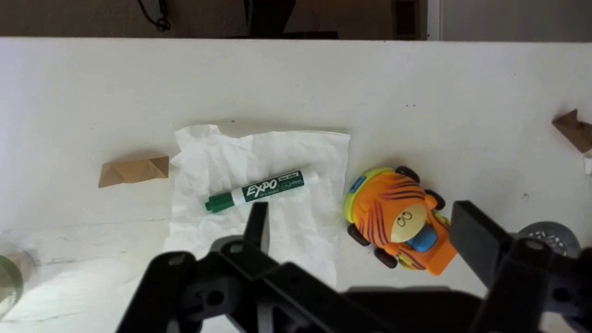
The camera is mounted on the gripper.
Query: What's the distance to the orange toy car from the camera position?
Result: Roughly 13.0 inches
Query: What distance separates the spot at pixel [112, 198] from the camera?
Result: Roughly 13.5 inches
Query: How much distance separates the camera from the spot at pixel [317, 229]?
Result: Roughly 14.8 inches
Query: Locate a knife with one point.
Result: This image doesn't seem to have a knife in it.
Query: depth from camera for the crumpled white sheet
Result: Roughly 14.4 inches
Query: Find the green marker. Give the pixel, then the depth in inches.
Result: [262, 191], 13.7 inches
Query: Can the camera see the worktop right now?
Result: Yep
